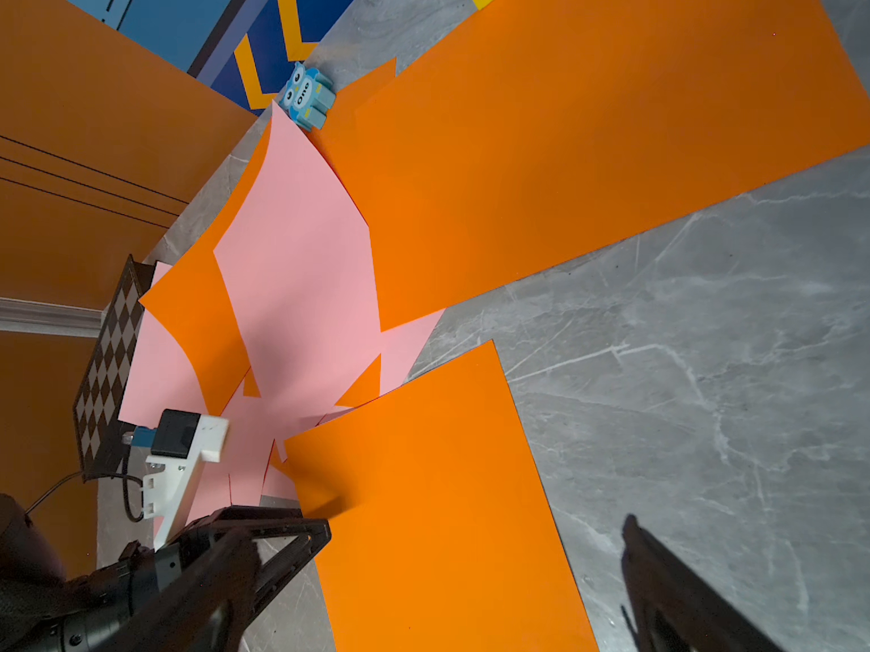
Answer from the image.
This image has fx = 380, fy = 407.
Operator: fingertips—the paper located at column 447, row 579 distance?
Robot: 20.2 cm.
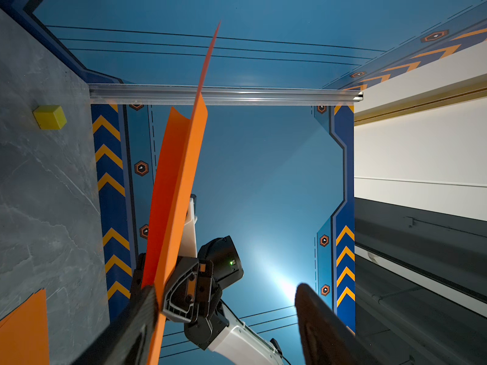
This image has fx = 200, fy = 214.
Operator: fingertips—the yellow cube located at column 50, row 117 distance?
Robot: 40.5 cm.
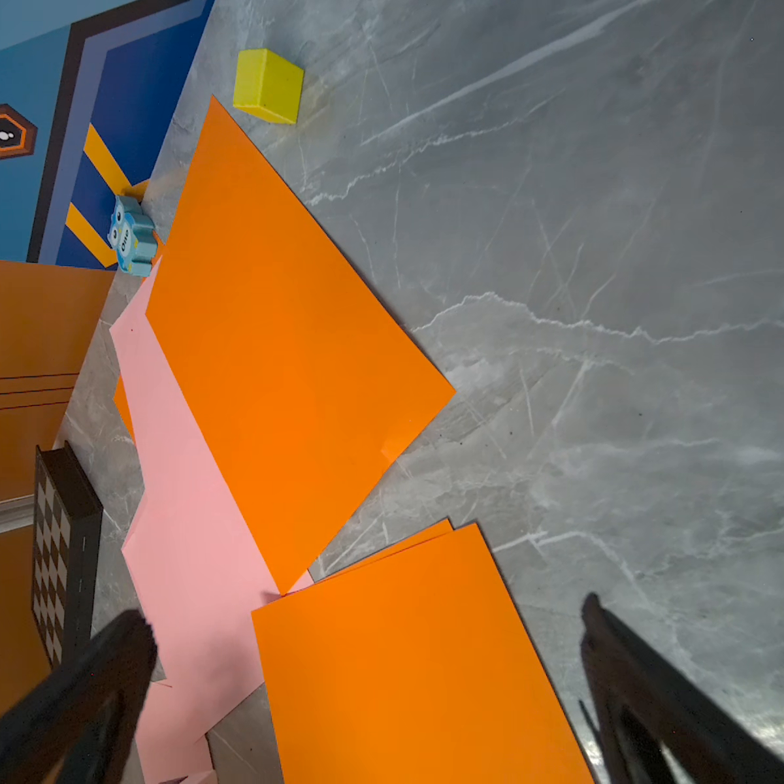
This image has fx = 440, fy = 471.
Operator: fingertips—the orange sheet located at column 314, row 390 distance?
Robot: 20.3 cm.
